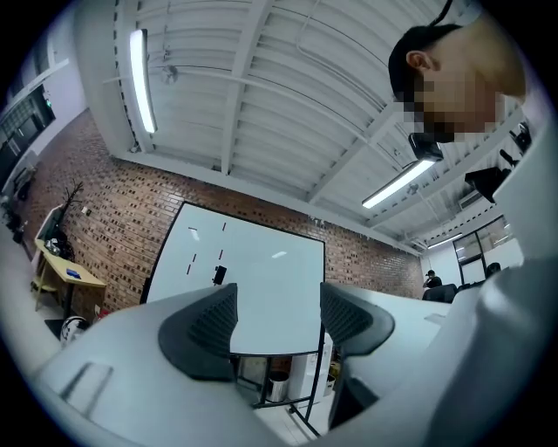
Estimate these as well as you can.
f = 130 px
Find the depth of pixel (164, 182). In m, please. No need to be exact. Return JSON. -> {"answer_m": 1.50}
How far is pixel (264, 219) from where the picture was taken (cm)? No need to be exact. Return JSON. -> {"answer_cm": 185}
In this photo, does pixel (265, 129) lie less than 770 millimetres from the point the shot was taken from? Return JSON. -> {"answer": false}
